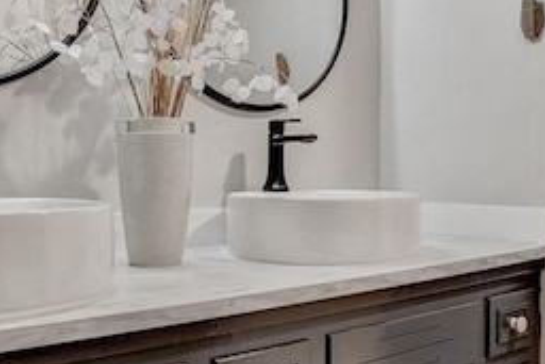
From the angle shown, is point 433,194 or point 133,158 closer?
point 133,158

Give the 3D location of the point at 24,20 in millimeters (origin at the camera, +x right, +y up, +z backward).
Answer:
(-543, 354, -1452)

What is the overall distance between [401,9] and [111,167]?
1105mm

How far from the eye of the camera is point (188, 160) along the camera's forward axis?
4.66 feet

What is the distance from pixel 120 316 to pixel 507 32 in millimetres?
1412

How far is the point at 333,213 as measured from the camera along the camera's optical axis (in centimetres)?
139

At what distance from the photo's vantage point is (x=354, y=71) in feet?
7.12

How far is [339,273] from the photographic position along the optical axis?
4.25 feet

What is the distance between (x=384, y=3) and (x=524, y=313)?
1079mm

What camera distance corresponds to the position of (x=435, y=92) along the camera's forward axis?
2.06 metres

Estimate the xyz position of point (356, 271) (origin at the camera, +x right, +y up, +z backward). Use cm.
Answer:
(16, -17, -132)

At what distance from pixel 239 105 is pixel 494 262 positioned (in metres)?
0.78

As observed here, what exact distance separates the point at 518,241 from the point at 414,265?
0.56 meters

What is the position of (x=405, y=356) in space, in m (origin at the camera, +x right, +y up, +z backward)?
(0.27, -0.36, -1.40)

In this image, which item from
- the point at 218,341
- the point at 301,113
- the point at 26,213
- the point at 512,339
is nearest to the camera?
the point at 26,213

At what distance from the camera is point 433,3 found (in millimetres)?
2068

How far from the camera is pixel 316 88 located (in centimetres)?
205

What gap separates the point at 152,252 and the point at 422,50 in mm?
1150

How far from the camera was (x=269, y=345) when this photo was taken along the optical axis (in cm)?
116

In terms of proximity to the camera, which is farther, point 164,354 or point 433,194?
point 433,194

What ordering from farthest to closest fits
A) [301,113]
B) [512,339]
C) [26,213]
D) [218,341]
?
[301,113] > [512,339] > [218,341] > [26,213]

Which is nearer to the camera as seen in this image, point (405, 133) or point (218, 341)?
point (218, 341)

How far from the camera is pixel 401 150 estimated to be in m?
2.16
